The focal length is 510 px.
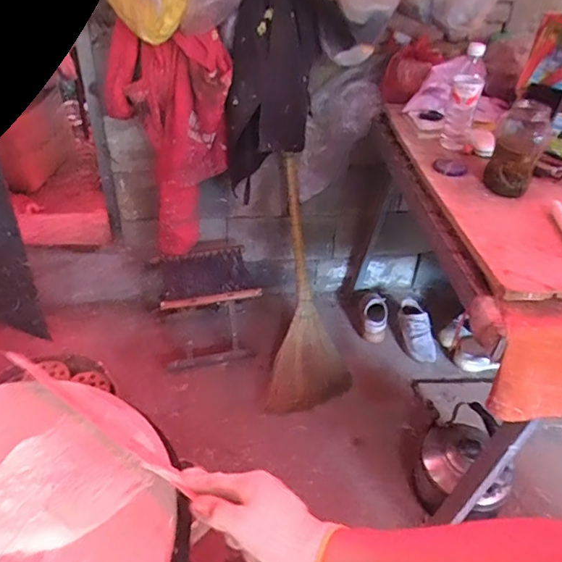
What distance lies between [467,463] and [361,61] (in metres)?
1.059

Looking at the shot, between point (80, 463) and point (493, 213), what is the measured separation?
0.827 metres

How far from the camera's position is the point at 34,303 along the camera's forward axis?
1.330 m

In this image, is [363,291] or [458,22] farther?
[363,291]

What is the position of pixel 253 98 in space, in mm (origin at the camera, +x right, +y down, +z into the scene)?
(-74, -480, 1321)

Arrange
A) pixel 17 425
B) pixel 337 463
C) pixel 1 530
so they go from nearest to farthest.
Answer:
1. pixel 1 530
2. pixel 17 425
3. pixel 337 463

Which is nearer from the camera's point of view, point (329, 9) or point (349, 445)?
point (329, 9)

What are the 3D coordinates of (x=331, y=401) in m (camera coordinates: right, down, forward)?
(0.154, 0.369, 1.589)

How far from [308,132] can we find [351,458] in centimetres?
98.8

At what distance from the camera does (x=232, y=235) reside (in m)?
1.814

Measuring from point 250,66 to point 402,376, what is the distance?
1096 mm

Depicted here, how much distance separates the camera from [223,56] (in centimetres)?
127.5

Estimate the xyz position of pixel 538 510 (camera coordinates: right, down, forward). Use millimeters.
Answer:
(685, 611, 1406)

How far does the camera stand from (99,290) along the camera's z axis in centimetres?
192.4

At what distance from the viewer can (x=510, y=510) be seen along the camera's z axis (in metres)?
1.378

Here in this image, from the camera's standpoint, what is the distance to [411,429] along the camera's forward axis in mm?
1567

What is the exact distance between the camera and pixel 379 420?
1.579 metres

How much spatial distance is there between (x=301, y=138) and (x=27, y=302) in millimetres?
898

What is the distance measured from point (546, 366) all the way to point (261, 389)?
1.047 meters

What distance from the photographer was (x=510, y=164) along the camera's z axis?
3.380ft

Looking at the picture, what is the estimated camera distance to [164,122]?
54.15 inches

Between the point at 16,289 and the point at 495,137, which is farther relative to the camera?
the point at 16,289

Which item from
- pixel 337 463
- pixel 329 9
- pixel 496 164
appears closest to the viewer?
pixel 496 164
